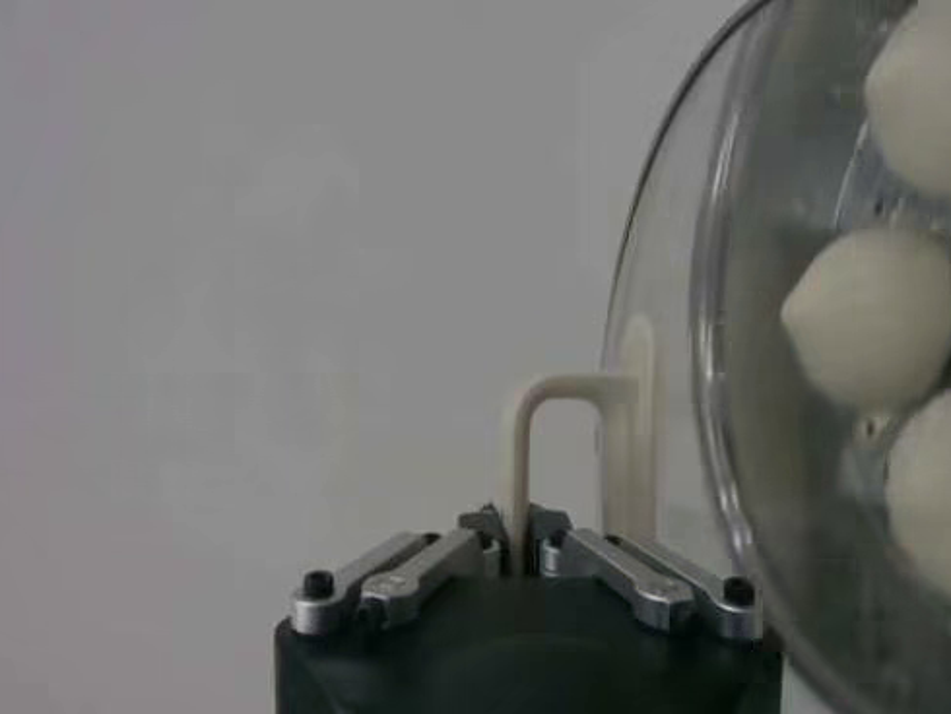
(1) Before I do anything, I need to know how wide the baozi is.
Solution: approx. 60 millimeters
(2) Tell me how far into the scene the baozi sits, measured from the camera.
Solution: approx. 243 millimeters
